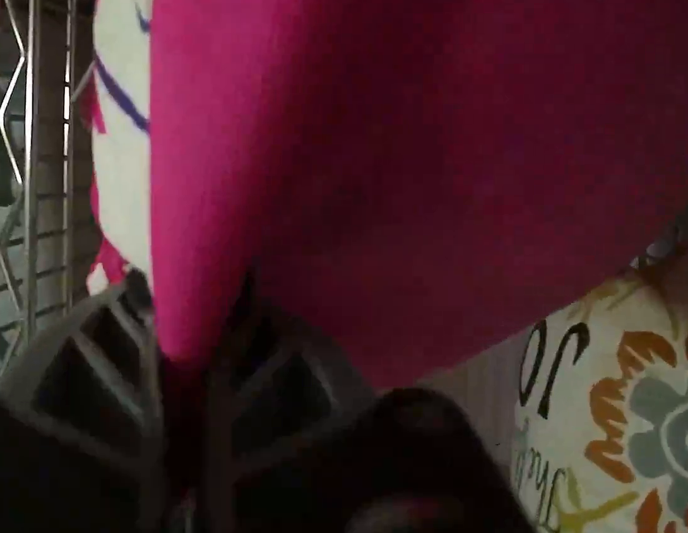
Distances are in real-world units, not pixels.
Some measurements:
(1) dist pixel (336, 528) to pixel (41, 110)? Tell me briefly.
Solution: I'd say 27.5 cm.
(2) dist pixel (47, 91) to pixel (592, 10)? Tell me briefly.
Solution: I'd say 26.3 cm.
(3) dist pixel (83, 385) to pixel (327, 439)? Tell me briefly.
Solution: I'd say 3.6 cm.
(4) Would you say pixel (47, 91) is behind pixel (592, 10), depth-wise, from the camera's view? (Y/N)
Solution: Y.
